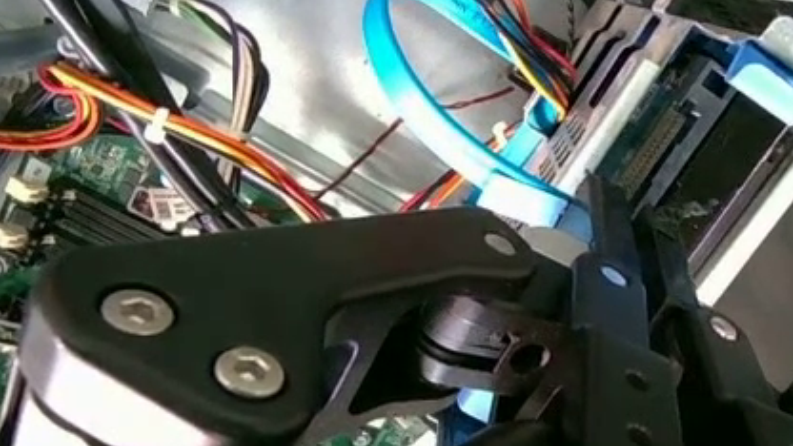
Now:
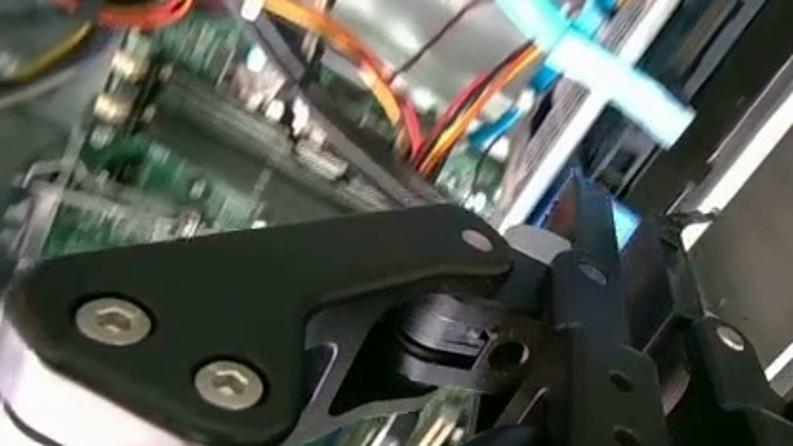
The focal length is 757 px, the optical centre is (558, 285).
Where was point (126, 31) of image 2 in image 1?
[25, 154]
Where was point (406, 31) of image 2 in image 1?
[337, 145]
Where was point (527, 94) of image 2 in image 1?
hidden
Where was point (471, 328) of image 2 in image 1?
moved
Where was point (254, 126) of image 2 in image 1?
hidden
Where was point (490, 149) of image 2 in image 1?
hidden
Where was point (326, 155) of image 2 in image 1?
hidden
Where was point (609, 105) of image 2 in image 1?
hidden
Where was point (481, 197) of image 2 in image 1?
hidden
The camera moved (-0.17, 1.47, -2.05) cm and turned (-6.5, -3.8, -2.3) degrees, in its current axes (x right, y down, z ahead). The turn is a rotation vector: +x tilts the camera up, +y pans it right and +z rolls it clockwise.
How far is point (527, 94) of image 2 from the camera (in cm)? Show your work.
Same point in image 1: hidden, so can't triangulate
Depth ~ 25.9 cm
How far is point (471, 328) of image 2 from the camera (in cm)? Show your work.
Same point in image 1: it moved, so can't triangulate
Depth ~ 10.9 cm
